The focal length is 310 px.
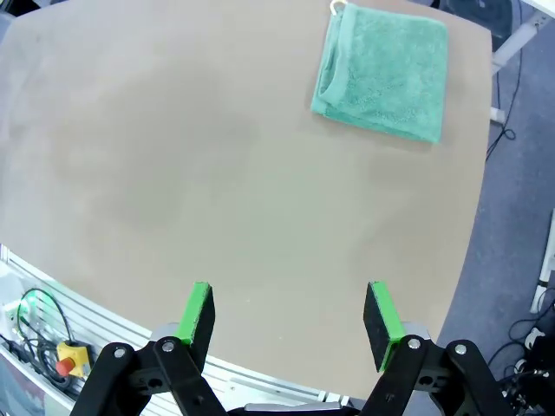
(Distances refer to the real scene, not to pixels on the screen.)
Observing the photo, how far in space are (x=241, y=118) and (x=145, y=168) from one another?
16.7 cm

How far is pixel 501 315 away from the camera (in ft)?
3.771

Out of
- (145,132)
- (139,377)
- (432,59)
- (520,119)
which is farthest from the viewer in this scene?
(520,119)

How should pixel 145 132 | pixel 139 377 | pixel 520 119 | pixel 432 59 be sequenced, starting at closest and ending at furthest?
pixel 139 377 < pixel 432 59 < pixel 145 132 < pixel 520 119

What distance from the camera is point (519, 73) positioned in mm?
1115

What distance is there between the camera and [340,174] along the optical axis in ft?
1.313

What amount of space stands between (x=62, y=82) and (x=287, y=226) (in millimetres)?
533

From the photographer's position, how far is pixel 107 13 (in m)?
0.470

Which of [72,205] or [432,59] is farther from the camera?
[72,205]

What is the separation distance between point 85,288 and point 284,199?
0.387 m

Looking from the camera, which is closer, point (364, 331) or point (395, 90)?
point (395, 90)

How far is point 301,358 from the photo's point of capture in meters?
0.410

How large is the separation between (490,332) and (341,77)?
4.629 feet

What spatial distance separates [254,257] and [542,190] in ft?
4.814

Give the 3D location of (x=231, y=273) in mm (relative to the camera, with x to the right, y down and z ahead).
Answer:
(-65, 81, 426)

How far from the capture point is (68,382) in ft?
2.095

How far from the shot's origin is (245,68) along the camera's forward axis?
0.421 meters

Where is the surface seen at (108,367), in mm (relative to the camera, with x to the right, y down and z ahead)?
(-59, 54, 90)

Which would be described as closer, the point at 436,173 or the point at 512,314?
the point at 436,173

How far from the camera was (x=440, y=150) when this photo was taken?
37.6 centimetres

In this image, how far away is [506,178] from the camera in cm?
114.8

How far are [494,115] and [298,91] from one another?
1.217 meters

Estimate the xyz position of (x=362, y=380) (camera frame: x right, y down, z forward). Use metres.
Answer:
(0.118, 0.236, 0.394)
